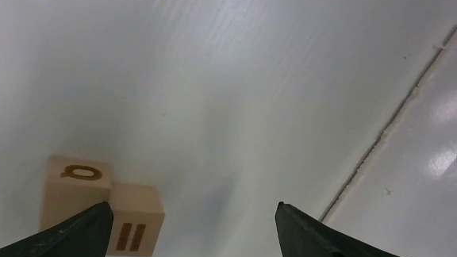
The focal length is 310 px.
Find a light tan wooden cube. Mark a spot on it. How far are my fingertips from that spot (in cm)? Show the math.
Where the fingertips would meet: at (192, 211), depth ≈ 14.9 cm
Light tan wooden cube: at (136, 205), depth ≈ 16.5 cm
Forward = object depth - fingertip depth = 16.5 - 14.9 = 1.6 cm
Right of the fingertips ≈ -3.0 cm
Down from the fingertips ≈ -0.1 cm
Total distance = √(forward² + right² + down²) = √(1.6² + (-3.0)² + (-0.1)²) = 3.4 cm
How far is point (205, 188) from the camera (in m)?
0.202
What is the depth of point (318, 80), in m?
0.193
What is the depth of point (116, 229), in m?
0.159
